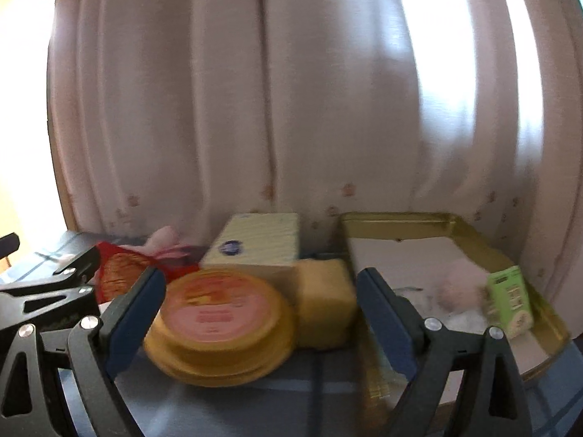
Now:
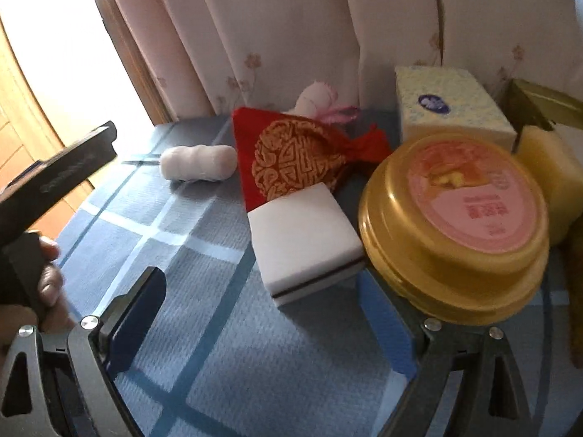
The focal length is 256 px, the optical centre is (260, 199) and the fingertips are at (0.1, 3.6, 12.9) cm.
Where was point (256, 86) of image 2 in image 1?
[134, 219]
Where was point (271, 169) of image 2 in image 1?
[113, 283]
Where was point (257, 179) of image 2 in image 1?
[103, 287]
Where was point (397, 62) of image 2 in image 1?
[235, 211]
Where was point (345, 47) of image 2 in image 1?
[197, 198]
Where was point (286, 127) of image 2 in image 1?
[124, 258]
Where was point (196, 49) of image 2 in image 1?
[98, 183]
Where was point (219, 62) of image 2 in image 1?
[112, 197]
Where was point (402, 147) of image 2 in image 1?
[180, 279]
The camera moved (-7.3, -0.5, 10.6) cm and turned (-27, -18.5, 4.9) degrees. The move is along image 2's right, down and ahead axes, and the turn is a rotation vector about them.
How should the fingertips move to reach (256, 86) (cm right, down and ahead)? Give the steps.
Match in image 1: (134, 219)
Lens distortion: too large to triangulate
Depth by eye: about 28.8 cm
Right of the camera: about -0.5 cm
Down from the camera: about -13.6 cm
Offset = (right, down, depth) - fingertips = (-0.5, -13.6, 28.8) - (0.1, 3.6, 12.9) = (-0.6, -17.2, 15.9) cm
Is that point where the fingertips would close? no
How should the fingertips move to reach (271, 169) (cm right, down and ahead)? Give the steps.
Match in image 1: (113, 283)
Lens distortion: too large to triangulate
Depth by eye: about 16.2 cm
Right of the camera = (x - centre x) * depth / focal length = (271 - 260) * 16.2 / 256 = 0.7 cm
Down from the camera = (y - centre y) * depth / focal length = (169 - 199) * 16.2 / 256 = -1.9 cm
Offset = (right, down, depth) - fingertips = (0.7, -1.9, 16.2) - (0.1, 3.6, 12.9) = (0.6, -5.5, 3.3) cm
Is that point where the fingertips would close? no
